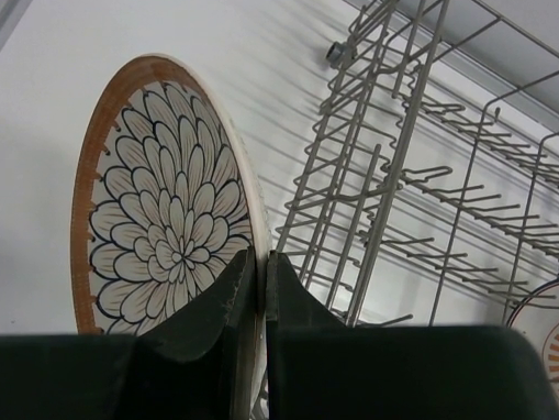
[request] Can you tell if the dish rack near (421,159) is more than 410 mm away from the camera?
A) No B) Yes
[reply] B
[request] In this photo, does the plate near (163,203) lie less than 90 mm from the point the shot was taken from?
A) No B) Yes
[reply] A
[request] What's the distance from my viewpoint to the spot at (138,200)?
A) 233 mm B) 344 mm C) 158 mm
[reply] A
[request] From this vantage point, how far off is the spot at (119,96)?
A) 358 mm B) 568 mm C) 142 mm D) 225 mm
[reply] D
